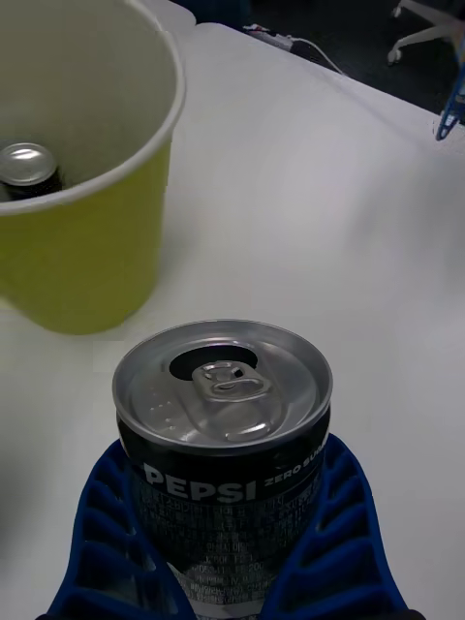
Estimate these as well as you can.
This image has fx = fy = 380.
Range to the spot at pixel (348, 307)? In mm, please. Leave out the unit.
442
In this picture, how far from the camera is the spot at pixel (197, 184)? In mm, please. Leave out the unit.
484
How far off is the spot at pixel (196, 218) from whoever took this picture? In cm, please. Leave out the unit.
46.3
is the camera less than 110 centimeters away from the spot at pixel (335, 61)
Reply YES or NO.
NO
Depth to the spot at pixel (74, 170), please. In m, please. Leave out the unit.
0.378
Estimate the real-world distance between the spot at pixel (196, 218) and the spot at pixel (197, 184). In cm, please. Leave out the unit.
5.3
